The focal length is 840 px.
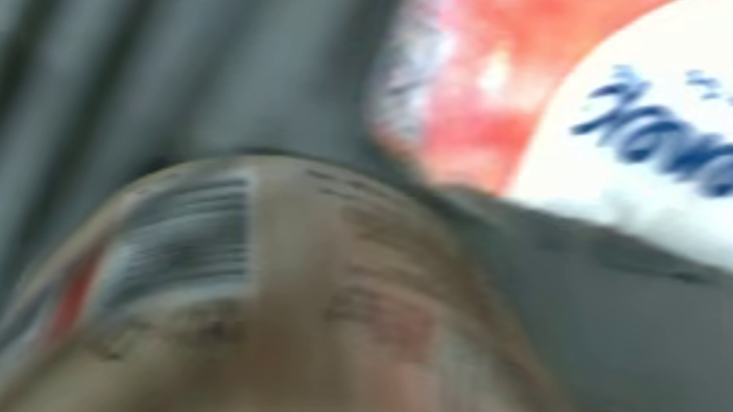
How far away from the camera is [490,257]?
0.115 meters

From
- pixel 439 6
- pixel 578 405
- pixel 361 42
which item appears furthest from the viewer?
pixel 578 405

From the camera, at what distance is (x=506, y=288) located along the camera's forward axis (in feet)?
0.382

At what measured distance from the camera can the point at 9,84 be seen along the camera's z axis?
0.098 metres

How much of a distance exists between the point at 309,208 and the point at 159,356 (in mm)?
32

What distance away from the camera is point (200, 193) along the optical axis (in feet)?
0.314

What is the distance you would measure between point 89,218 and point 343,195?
0.033m

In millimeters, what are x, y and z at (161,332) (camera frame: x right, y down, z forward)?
(-17, 11, 69)

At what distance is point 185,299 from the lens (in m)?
0.073

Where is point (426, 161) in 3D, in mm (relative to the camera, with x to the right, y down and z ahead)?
(5, -4, 86)

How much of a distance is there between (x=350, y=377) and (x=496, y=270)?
5.3cm

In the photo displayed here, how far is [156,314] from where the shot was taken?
0.234 feet

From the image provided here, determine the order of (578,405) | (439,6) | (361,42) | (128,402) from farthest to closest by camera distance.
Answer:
(578,405) → (361,42) → (439,6) → (128,402)

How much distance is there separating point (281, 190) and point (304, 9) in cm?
2.2

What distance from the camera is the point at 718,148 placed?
0.084 meters

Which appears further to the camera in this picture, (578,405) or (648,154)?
(578,405)

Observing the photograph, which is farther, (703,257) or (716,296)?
(716,296)

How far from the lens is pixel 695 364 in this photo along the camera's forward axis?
12.4 centimetres

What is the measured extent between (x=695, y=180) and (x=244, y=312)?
0.044 metres

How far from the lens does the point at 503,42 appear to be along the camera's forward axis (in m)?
0.081

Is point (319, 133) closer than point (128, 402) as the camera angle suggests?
No

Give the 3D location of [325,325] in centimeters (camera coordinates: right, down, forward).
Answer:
(-0.4, 1.0, 7.1)

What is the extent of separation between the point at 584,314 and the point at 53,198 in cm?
7.1
